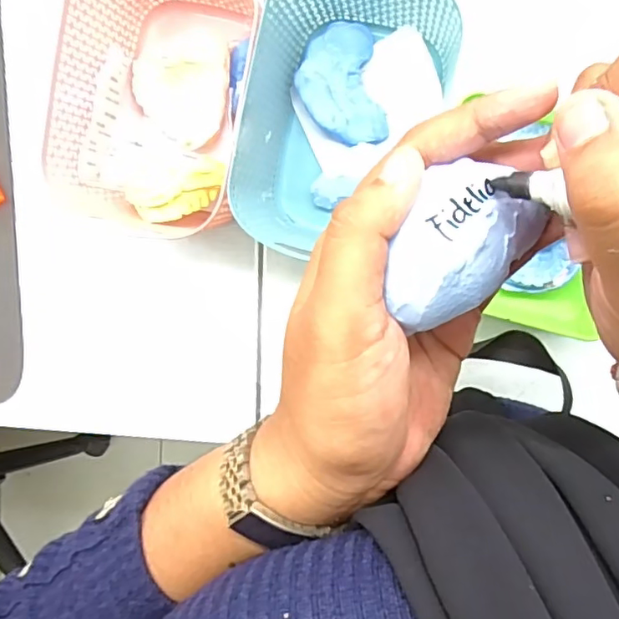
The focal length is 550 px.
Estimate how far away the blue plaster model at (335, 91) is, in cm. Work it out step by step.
Edge pixels: (347, 21), (347, 146)
True size ≈ 8.6 cm
Size in pixels = 146 - 21 = 125 px
Depth = focal length · true size / size in pixels = 550 · 8.6 / 125 = 37.8 cm
